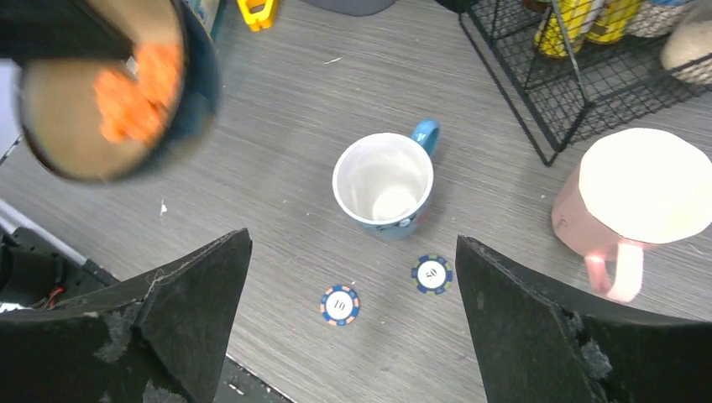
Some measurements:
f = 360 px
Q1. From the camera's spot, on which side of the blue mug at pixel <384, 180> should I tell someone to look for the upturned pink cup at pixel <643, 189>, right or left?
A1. right

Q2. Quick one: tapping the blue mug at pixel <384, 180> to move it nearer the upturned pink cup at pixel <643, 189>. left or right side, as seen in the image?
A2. left

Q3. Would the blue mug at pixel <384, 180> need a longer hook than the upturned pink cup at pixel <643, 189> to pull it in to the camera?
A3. yes

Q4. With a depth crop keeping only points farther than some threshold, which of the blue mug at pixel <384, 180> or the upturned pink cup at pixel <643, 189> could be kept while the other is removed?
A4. the blue mug

